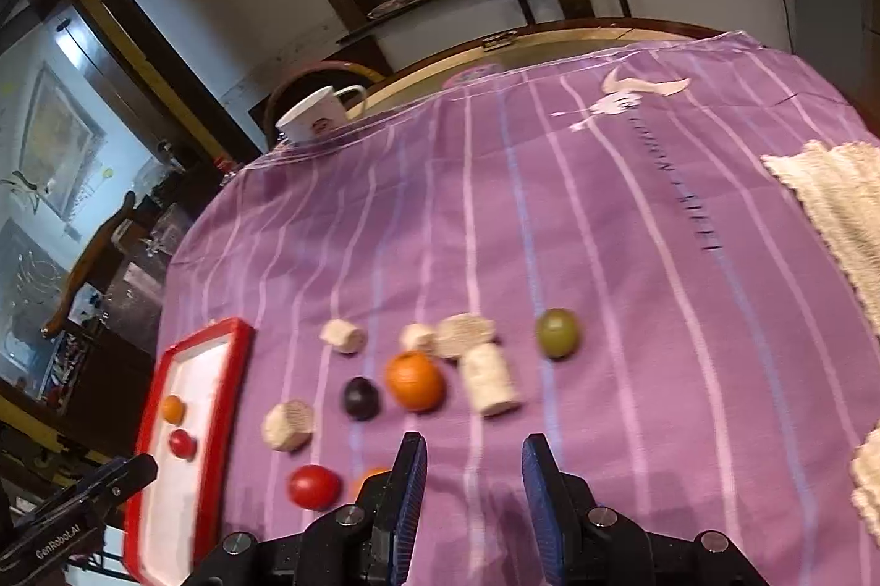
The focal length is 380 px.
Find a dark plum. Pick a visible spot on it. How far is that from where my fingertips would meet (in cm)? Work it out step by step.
Where the fingertips would meet: pixel (473, 449), depth: about 12.9 cm
Dark plum: pixel (359, 396), depth: about 23.7 cm
Ahead = object depth - fingertip depth = 23.7 - 12.9 = 10.8 cm
Right of the fingertips: about -7.3 cm
Down from the fingertips: about -0.3 cm
Straight-line distance = sqrt(ahead^2 + right^2 + down^2) = sqrt(10.8^2 + (-7.3)^2 + (-0.3)^2) = 13.0 cm
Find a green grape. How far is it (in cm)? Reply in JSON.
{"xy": [557, 333], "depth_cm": 20.5}
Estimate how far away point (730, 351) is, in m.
0.17
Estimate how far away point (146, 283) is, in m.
0.45
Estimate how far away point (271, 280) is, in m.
0.38
